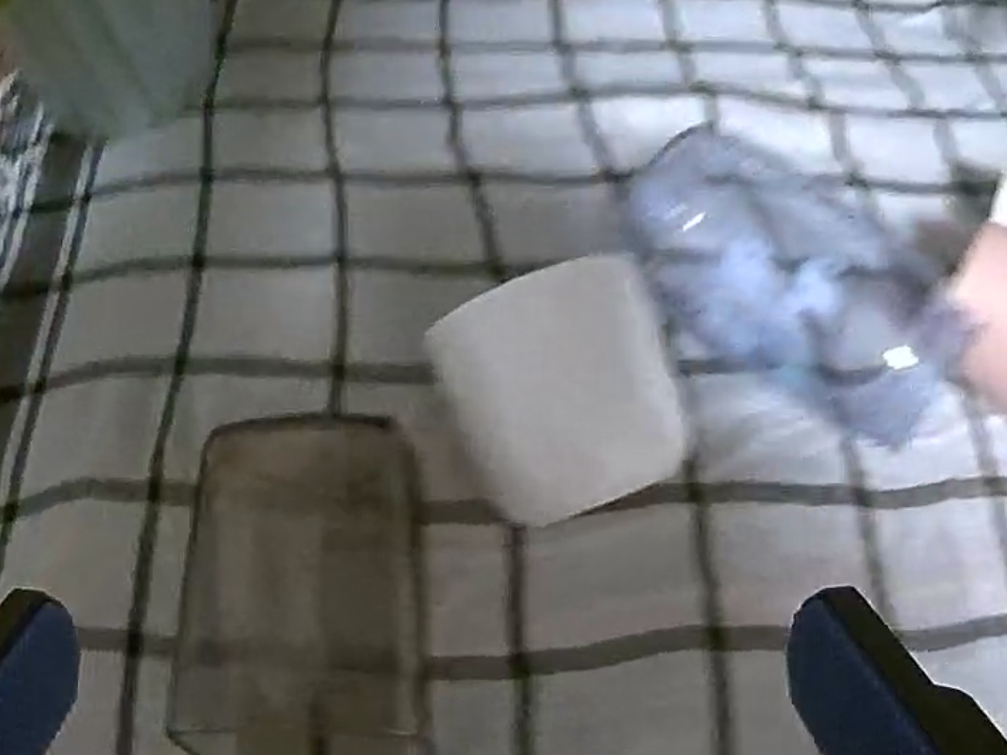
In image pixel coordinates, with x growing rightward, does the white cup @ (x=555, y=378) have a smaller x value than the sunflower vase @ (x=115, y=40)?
no

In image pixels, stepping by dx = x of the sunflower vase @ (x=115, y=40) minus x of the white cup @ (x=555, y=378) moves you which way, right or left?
left

